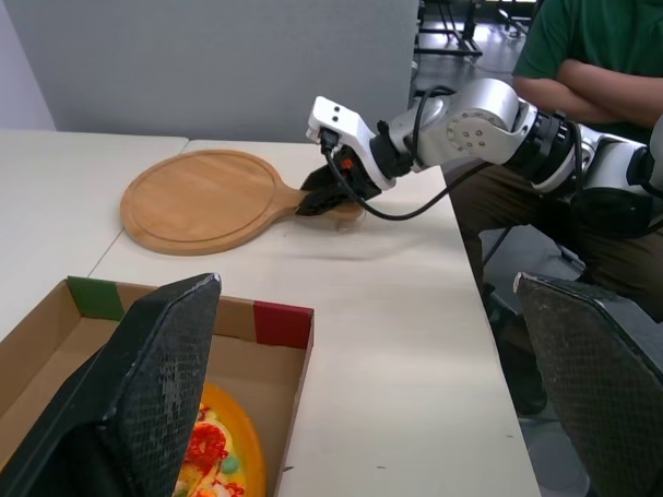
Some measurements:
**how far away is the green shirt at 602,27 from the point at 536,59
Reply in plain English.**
From the point at 536,59 to the green shirt at 602,27 it is 0.13 m.

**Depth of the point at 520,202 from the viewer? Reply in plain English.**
From where the picture was taken, the point at 520,202 is about 1.07 m away.

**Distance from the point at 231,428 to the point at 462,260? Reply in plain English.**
As the crow flies, the point at 462,260 to the point at 231,428 is 0.29 m.

